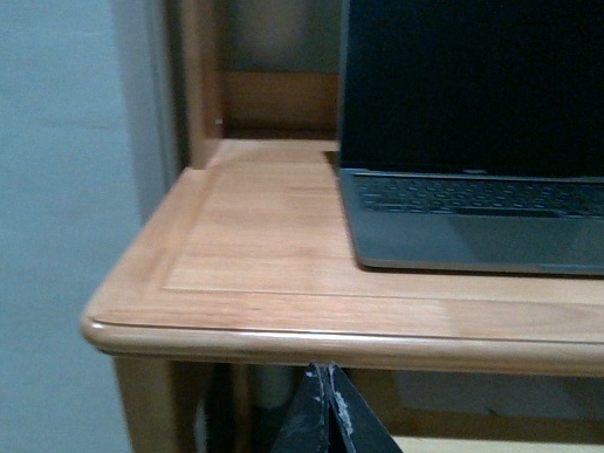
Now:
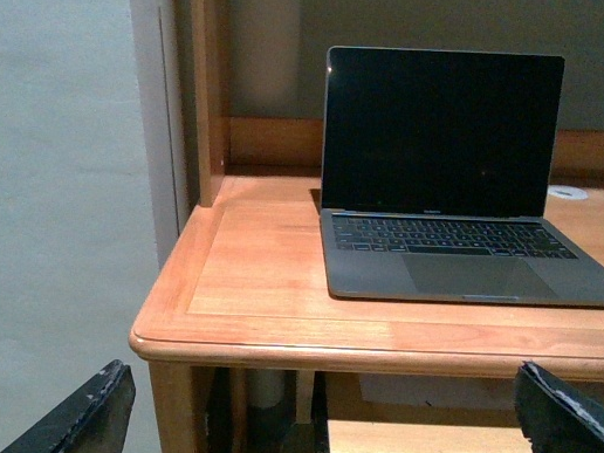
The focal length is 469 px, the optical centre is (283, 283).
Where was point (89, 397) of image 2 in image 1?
on the gripper
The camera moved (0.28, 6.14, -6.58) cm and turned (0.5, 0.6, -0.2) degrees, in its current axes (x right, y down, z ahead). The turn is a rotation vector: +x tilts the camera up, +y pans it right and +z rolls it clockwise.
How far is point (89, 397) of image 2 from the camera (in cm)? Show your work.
Same point in image 1: it moves with the camera, so can't triangulate
Depth ≈ 8.4 cm
